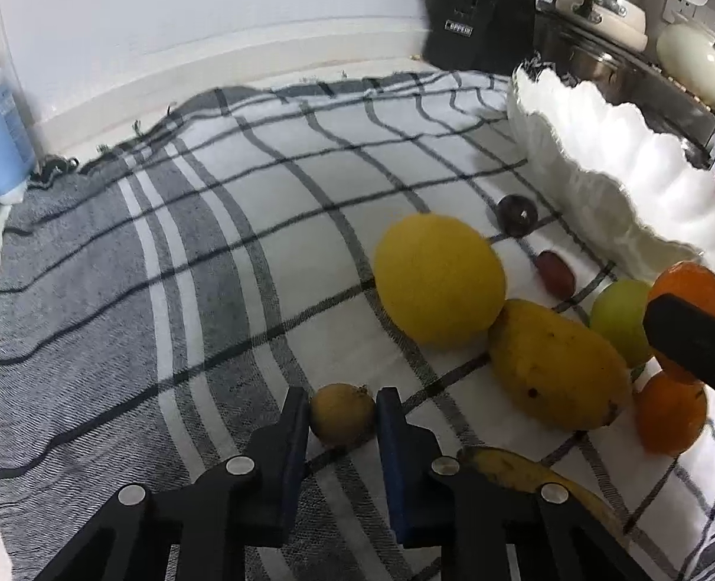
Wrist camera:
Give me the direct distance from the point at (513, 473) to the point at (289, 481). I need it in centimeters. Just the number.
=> 7.9
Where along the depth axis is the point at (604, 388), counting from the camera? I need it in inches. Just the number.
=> 4.8
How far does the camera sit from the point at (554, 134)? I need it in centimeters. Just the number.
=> 18.0
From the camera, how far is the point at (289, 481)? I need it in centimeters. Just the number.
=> 7.2
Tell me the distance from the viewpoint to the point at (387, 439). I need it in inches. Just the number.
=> 3.5
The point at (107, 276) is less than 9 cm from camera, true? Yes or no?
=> No
